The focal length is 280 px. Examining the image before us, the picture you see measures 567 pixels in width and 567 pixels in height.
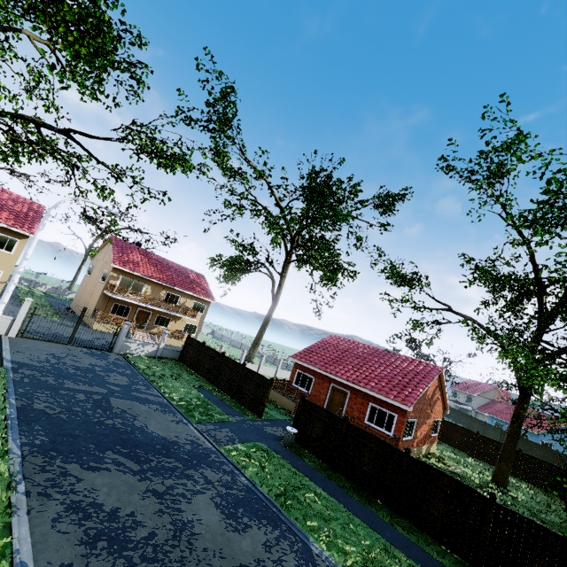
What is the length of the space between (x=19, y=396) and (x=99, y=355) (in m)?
9.21

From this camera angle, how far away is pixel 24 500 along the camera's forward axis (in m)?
6.87

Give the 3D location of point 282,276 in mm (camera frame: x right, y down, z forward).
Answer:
(-189, -944, 40281)

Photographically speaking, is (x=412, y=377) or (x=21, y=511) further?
(x=412, y=377)

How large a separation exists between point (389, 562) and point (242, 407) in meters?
11.9

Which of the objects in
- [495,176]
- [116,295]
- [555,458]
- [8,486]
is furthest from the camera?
[555,458]

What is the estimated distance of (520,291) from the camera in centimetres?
2606

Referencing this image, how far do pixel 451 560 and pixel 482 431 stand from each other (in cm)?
4944

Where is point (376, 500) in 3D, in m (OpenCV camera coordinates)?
(4.13, 9.61, 12.53)

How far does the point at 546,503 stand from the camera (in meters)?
20.7

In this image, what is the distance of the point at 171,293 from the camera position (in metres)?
35.4

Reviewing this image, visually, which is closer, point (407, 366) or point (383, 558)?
point (383, 558)

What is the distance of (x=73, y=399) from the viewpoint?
12.6m

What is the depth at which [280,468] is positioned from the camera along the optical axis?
41.5 feet

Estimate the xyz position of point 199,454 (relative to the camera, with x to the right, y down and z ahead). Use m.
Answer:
(-3.43, 7.02, 11.61)

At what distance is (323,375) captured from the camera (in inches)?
917

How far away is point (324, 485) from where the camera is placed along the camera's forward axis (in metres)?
12.4

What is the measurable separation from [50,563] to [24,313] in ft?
57.9

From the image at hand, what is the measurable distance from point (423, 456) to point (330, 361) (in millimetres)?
9904

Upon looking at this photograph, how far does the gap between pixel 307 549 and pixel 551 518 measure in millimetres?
20088

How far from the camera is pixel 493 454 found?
27453 millimetres

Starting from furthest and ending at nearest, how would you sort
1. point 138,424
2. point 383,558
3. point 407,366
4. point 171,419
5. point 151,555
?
point 407,366 > point 171,419 > point 138,424 > point 383,558 > point 151,555
